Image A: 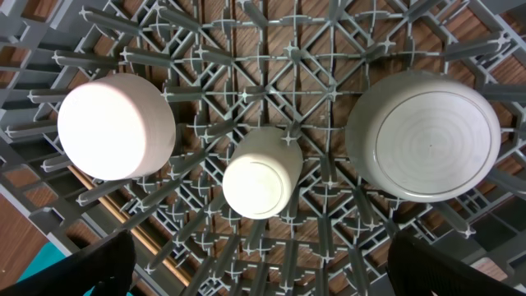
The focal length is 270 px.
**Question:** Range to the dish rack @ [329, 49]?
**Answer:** 0.282 metres.

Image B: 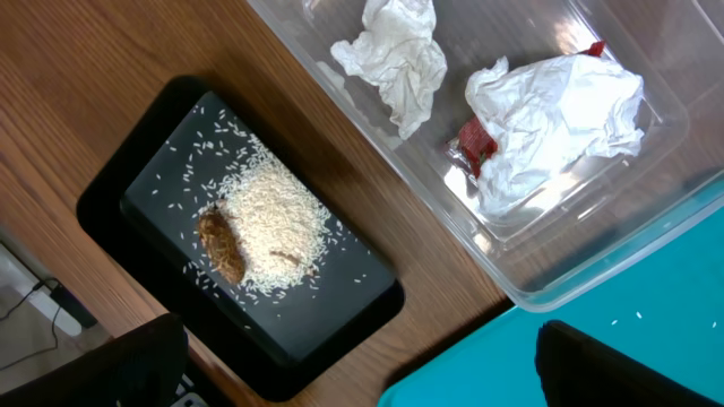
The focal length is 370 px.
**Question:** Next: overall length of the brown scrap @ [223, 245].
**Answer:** 0.072 metres.

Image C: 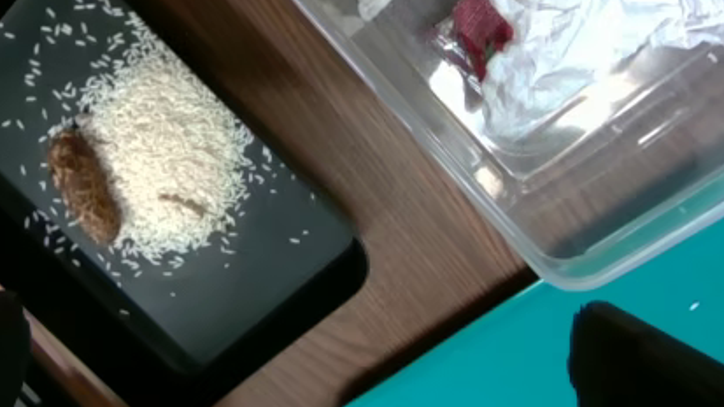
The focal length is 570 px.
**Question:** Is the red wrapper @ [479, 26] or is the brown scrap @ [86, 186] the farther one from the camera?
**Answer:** The brown scrap.

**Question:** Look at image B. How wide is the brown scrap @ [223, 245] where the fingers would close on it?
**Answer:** 0.030 metres.

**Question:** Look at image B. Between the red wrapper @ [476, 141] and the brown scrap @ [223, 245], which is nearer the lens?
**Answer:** The red wrapper.

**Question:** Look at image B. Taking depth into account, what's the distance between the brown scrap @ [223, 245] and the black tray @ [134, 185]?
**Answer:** 0.110 metres.

